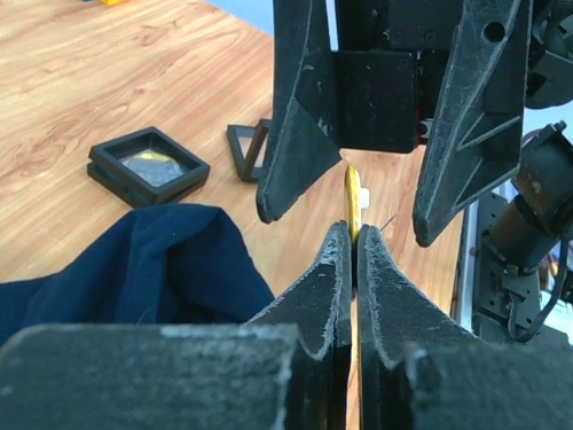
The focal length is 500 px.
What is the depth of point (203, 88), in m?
0.553
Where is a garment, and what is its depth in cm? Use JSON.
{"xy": [164, 272], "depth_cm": 24.5}
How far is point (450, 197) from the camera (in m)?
0.180
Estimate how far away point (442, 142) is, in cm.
16.9
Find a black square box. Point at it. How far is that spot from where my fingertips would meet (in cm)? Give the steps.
Where the fingertips would meet: at (356, 234), depth ~ 14.9 cm
Black square box: at (143, 166), depth ~ 40.9 cm
Forward = object depth - fingertip depth = 40.9 - 14.9 = 26.0 cm
Right of the fingertips ~ -17.8 cm
Down from the fingertips ~ -2.6 cm
Distance = sqrt(forward**2 + right**2 + down**2) = sqrt(26.0**2 + (-17.8)**2 + (-2.6)**2) = 31.6 cm
